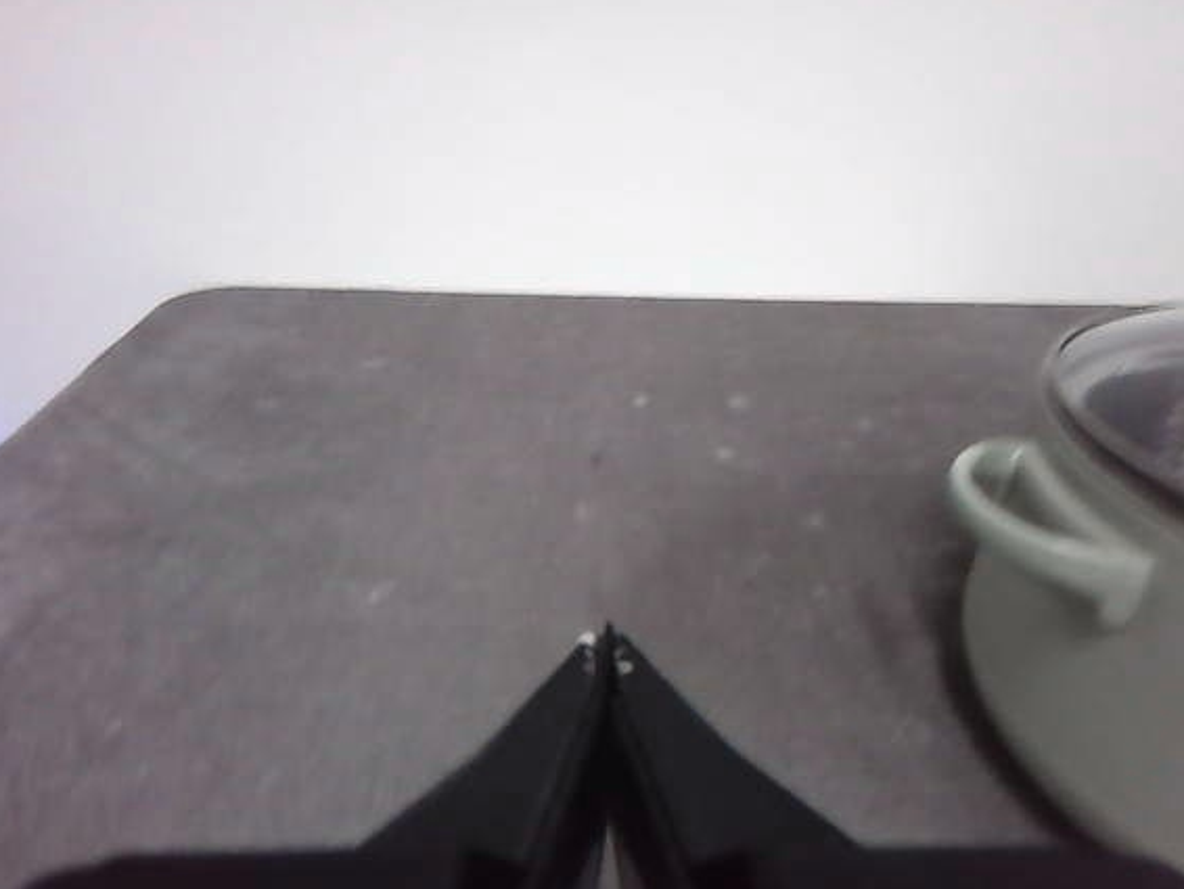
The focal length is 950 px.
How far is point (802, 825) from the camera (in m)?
0.083
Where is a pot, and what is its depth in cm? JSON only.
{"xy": [1124, 687], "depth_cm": 27.8}
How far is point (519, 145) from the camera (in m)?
0.716
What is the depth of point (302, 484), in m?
0.515
